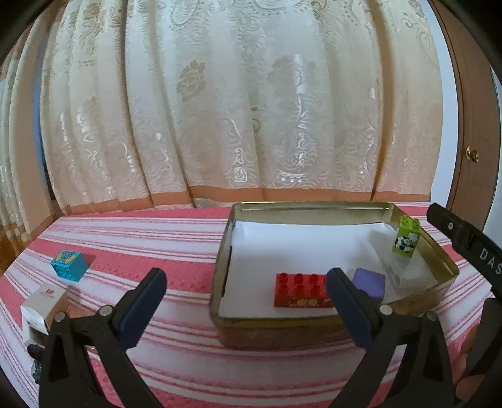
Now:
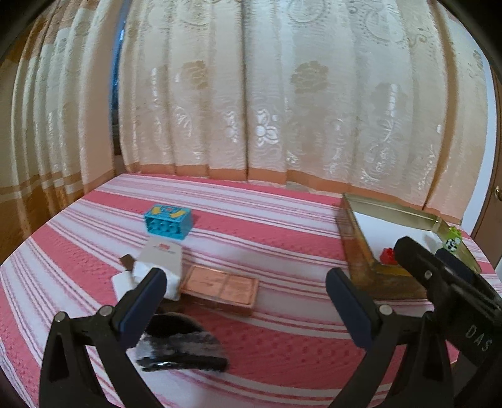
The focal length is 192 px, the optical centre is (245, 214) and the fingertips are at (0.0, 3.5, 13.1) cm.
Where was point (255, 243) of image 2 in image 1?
[129, 280]
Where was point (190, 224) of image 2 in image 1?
[85, 266]
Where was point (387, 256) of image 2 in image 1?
[278, 288]
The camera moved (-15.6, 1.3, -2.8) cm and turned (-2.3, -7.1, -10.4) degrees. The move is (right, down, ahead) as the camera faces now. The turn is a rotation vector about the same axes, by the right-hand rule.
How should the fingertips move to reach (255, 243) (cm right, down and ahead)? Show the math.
Match in image 1: (129, 280)
Lens distortion: too large to triangulate
Estimated depth ≈ 26.4 cm
Right of the camera = (x - centre x) × depth / focal length = (255 - 245) × 26.4 / 192 = 1.4 cm
Down from the camera = (y - centre y) × depth / focal length = (243 - 214) × 26.4 / 192 = 4.0 cm
Offset = (right, down, depth) - fingertips = (1.4, 4.0, 26.4) - (0.0, 3.5, 13.1) = (1.4, 0.5, 13.3) cm
Would the fingertips close on that exact spot? no
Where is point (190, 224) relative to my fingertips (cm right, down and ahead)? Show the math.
Match in image 1: (85, 266)
Lens distortion: too large to triangulate
Estimated depth ≈ 27.7 cm
Right of the camera ≈ -8.2 cm
Down from the camera ≈ 1.5 cm
Offset = (right, down, depth) - fingertips = (-8.2, 1.5, 27.7) - (0.0, 3.5, 13.1) = (-8.2, -2.0, 14.6) cm
Would the fingertips close on that exact spot? no
